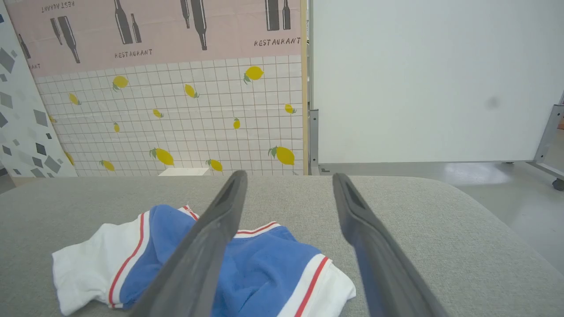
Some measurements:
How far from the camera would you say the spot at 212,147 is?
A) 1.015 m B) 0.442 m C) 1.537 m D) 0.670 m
A)
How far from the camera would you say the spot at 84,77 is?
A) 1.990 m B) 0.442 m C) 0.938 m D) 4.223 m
C)
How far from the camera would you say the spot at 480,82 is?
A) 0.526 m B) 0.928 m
B)
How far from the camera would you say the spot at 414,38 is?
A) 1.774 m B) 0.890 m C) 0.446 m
B)
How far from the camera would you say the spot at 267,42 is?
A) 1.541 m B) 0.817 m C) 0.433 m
B)
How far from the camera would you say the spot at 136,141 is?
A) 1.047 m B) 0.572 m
A)
